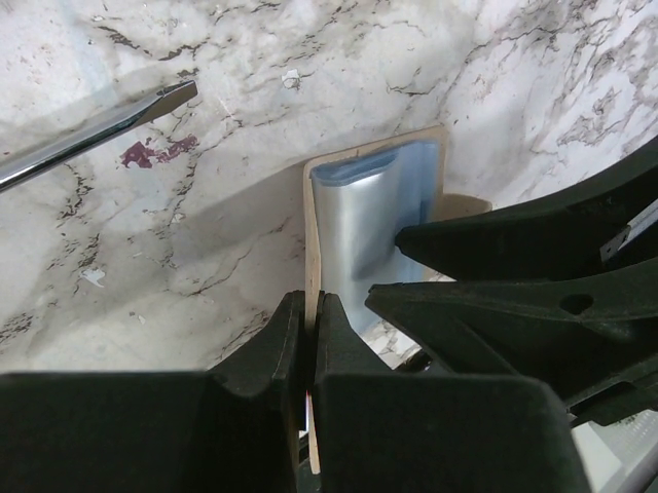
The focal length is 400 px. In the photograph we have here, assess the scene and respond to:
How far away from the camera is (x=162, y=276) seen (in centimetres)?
15.7

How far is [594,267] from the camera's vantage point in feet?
0.58

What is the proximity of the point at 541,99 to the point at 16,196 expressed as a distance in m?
0.27

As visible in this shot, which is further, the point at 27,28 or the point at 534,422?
the point at 27,28

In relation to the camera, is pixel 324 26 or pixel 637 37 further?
pixel 637 37

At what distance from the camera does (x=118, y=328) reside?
0.16m

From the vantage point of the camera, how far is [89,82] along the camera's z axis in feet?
0.38

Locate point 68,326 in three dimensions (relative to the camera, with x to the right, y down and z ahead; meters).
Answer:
(-0.096, 0.027, 0.144)

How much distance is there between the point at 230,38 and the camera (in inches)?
5.20

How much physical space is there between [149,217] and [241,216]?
35mm

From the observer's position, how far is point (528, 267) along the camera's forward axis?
0.19m

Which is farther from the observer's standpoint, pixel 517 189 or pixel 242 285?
pixel 517 189

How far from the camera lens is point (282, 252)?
0.19 meters

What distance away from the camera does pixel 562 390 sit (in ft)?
0.48

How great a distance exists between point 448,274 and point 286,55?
0.13m

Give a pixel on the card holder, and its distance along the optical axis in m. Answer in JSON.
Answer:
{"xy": [375, 217], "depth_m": 0.190}

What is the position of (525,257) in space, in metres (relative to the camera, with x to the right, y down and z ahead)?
(0.090, 0.003, 0.187)

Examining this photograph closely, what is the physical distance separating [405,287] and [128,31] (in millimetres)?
129
